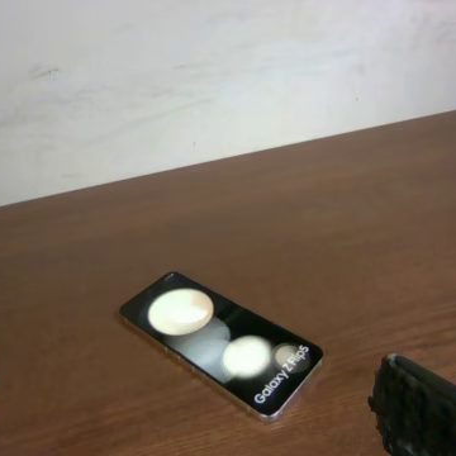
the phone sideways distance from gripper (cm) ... 4.4 right
